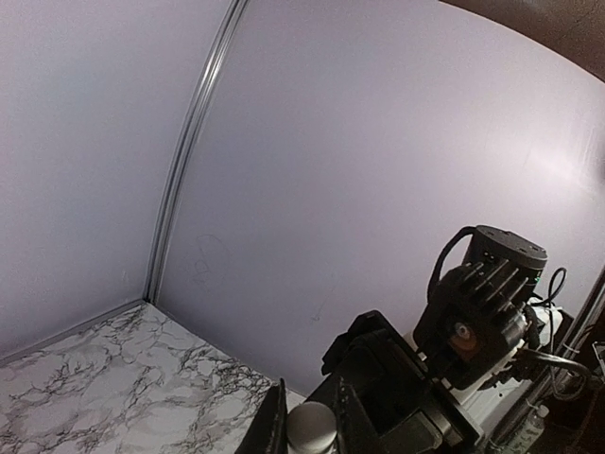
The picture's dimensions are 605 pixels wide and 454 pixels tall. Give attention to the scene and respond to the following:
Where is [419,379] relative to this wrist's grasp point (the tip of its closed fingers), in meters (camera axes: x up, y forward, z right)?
(-0.021, 0.051, 0.055)

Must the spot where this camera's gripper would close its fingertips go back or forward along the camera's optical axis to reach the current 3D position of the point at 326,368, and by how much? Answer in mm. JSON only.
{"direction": "forward", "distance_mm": 106}

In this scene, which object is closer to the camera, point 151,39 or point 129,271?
point 151,39

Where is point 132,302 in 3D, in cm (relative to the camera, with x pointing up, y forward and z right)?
(-18.4, 75.3, -47.0)

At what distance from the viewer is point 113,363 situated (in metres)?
0.538

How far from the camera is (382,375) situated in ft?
0.477

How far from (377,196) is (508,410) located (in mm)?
622

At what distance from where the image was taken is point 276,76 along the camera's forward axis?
0.652 metres

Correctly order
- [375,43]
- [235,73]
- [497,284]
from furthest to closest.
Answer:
[235,73]
[375,43]
[497,284]

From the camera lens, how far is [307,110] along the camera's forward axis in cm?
64.3

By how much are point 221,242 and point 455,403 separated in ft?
2.222

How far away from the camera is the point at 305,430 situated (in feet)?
0.238

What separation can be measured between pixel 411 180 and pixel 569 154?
1.157 ft

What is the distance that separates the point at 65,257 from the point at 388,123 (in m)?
0.710

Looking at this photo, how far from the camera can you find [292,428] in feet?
0.233

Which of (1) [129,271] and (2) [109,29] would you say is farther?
(1) [129,271]

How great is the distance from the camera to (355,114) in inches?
24.21

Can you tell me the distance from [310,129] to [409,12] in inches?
13.46

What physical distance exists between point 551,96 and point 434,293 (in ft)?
2.160

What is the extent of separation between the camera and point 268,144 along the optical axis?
26.74 inches

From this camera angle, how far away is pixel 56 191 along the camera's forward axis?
450mm

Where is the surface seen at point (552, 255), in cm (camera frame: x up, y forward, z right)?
(-4.7, 52.7, 50.4)

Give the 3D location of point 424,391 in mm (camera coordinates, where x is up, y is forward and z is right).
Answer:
(-78, 138, 58)

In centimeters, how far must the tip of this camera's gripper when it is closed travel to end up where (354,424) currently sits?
2.7

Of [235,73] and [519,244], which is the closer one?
[519,244]

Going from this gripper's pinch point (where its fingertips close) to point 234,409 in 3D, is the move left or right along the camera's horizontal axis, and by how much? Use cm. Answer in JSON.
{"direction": "left", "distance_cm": 15.1}

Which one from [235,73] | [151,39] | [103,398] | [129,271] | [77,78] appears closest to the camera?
[77,78]
